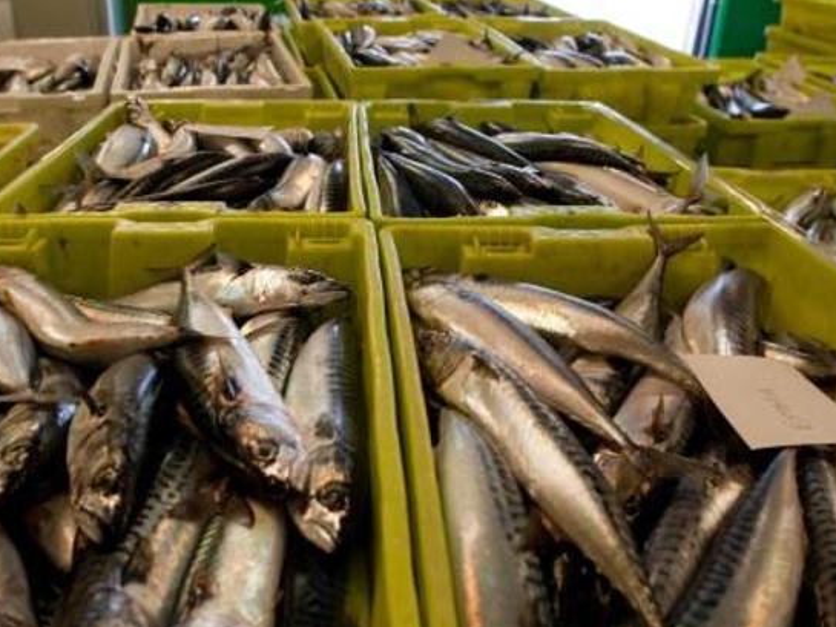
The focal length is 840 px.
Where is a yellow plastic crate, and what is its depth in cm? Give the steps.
Pixel: (540, 121)
Endpoints: (359, 134), (755, 204)
Size in pixels = sqrt((755 - 359)^2 + (204 - 134)^2) = 402 px
Physical size ≈ 56.5 cm
Distance = focal length * physical size / size in pixels = 840 * 56.5 / 402 = 118.1 cm
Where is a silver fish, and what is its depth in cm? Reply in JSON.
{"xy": [545, 465], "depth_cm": 57.5}
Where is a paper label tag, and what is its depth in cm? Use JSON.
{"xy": [775, 403], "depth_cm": 63.9}
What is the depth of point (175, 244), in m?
0.799
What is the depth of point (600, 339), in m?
0.716
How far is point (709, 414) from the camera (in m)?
0.659
